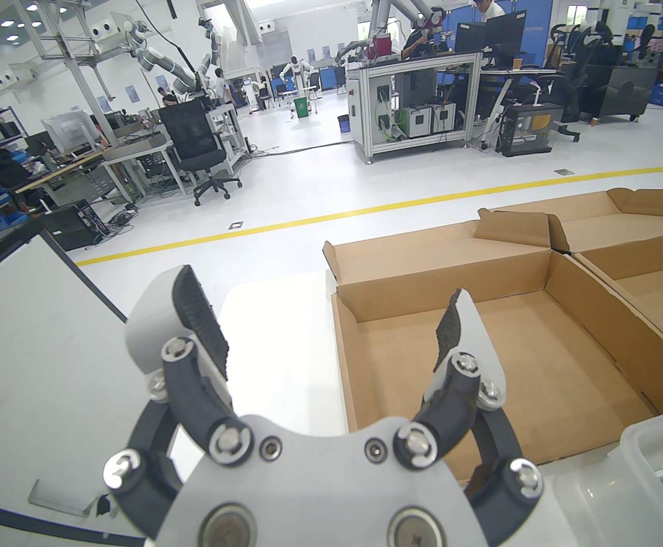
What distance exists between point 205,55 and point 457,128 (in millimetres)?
3655

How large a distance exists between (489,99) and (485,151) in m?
0.576

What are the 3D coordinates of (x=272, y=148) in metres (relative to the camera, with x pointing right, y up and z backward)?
(-0.832, 2.087, -3.983)

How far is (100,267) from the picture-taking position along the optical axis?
2.183m

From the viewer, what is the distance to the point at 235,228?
226.0 cm

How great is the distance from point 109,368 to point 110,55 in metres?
5.231

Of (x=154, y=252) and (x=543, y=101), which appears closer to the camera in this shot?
(x=154, y=252)

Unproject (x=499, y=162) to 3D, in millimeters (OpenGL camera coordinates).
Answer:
(1715, 1108, -2325)

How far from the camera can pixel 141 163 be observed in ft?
11.238

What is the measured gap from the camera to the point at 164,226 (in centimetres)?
258.6

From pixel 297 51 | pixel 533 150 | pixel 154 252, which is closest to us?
pixel 154 252

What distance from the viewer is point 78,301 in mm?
451

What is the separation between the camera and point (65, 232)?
2.551m

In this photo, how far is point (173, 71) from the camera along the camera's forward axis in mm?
2572

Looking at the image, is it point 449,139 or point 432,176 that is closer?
point 432,176

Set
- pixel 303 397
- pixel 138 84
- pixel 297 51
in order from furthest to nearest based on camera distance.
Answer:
1. pixel 297 51
2. pixel 138 84
3. pixel 303 397

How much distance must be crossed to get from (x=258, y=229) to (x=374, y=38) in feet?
7.588

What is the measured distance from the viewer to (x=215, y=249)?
2035 mm

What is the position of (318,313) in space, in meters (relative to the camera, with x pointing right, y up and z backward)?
(-0.008, -0.063, -0.423)

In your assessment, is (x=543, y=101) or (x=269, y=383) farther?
(x=543, y=101)

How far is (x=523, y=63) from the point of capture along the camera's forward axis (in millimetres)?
2272

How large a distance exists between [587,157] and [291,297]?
3331mm

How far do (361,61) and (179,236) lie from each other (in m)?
2.703
